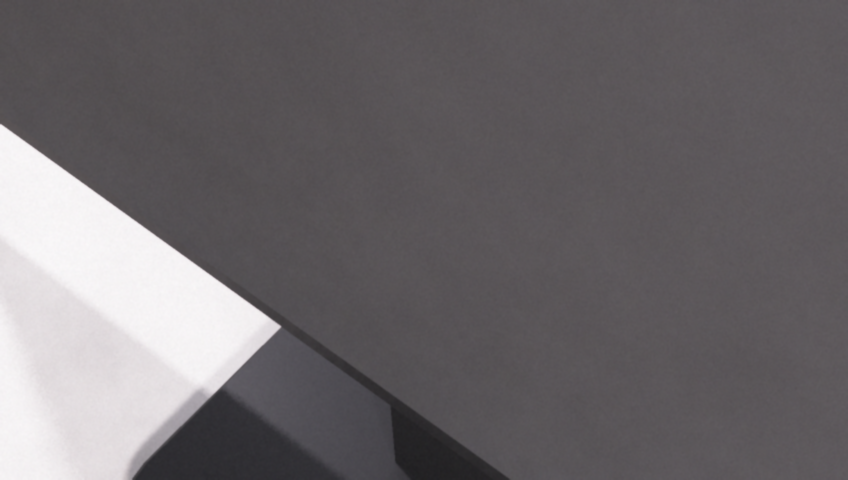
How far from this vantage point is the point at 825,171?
362 millimetres

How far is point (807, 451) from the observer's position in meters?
0.45

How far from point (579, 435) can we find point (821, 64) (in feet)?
0.72

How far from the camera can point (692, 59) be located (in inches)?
14.41

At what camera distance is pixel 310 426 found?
70.7cm

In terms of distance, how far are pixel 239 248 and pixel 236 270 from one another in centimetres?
2.0

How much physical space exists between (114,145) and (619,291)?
0.826 feet

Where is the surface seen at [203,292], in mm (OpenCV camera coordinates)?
(-99, 24, 758)

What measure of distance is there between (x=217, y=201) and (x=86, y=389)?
0.17 metres

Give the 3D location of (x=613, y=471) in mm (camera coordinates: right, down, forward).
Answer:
(60, 74, 536)

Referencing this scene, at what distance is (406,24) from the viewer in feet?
1.43

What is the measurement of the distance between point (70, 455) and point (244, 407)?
77 millimetres

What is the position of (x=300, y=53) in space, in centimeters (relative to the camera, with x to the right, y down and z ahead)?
(-3.6, -5.4, 48.5)

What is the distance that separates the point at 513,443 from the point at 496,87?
0.18 meters

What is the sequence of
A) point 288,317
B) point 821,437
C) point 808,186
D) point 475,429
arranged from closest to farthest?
point 808,186
point 821,437
point 475,429
point 288,317

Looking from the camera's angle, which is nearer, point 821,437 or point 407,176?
point 821,437

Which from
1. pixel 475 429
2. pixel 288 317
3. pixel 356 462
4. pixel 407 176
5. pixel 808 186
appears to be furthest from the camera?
pixel 356 462

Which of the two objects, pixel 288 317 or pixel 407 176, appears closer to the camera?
pixel 407 176

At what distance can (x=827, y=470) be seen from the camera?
44.6 cm

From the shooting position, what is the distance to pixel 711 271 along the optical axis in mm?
418

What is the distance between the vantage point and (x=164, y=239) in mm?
670

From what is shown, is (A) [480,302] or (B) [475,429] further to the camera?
(B) [475,429]

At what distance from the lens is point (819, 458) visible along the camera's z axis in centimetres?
44.5
